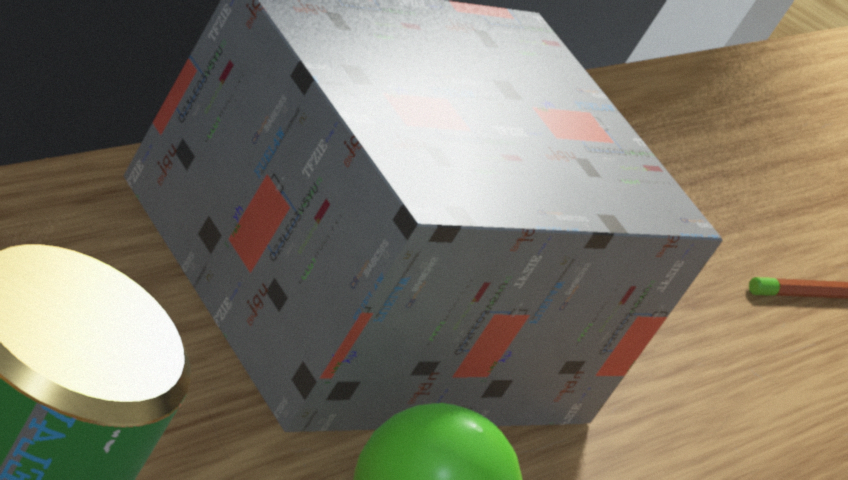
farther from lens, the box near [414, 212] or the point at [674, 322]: point at [674, 322]
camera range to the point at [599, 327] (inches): 36.1
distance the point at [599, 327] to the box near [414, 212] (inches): 5.0
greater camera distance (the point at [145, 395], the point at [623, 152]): point at [623, 152]
